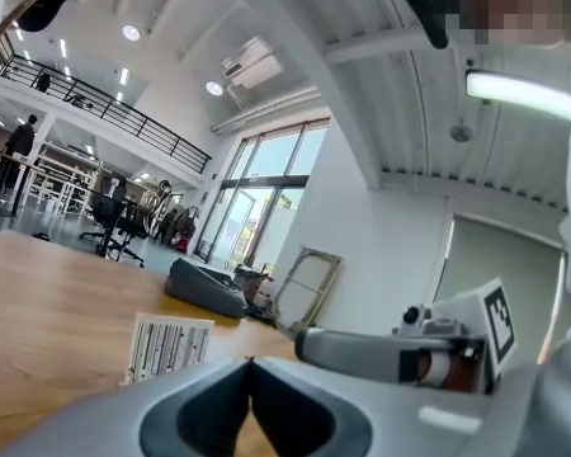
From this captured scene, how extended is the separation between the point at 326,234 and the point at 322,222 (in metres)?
0.220

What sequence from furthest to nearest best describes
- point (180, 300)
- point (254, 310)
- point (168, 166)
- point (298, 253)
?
point (168, 166), point (298, 253), point (254, 310), point (180, 300)

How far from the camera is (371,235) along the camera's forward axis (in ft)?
8.834

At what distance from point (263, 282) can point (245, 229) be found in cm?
188.8

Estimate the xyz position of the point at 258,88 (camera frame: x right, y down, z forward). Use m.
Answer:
(-0.615, -4.123, 5.119)

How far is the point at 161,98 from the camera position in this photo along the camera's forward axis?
15.941ft

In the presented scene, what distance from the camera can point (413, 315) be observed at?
164mm

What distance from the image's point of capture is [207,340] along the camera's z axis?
7.31 inches

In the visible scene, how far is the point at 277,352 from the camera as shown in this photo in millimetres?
498

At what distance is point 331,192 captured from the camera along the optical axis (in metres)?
3.316

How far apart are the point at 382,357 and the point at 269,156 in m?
5.479

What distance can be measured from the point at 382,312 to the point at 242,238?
344.5cm

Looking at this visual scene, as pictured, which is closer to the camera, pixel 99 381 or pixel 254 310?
pixel 99 381

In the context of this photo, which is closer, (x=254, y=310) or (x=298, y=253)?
(x=254, y=310)

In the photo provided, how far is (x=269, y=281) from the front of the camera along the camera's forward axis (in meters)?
3.181

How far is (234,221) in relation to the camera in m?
5.053

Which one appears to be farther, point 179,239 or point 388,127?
point 179,239

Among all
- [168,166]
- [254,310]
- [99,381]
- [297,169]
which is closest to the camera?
[99,381]

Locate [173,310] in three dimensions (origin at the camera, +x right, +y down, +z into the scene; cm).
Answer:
(-31.6, 22.9, 44.8)

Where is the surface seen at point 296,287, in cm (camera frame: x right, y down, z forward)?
(18.3, 89.1, 285.4)

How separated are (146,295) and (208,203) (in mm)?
5533

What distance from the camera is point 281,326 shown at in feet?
8.233

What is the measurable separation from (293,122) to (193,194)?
393.3 cm
